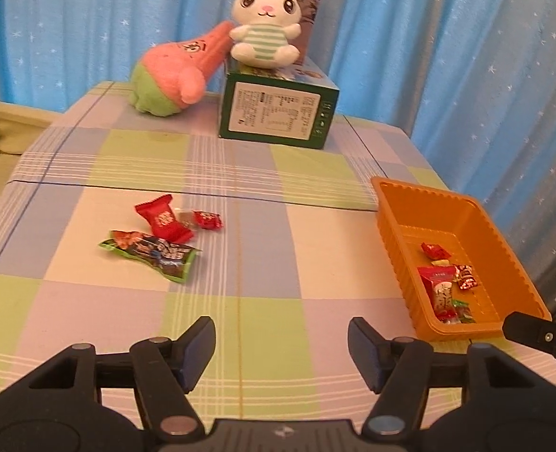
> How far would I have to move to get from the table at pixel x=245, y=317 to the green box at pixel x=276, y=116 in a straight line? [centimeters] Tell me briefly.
Roughly 39 cm.
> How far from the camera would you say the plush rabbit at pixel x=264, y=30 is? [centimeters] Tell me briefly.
Around 55 cm.
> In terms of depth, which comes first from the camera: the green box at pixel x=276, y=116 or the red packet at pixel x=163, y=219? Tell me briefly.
Pretty sure it's the red packet.
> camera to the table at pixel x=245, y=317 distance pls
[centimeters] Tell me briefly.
Estimated at 36 cm.
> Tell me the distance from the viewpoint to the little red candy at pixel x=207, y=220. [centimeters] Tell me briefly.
Looks like 43 cm.
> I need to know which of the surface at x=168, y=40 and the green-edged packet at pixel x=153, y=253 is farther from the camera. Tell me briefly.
The surface at x=168, y=40 is the more distant one.
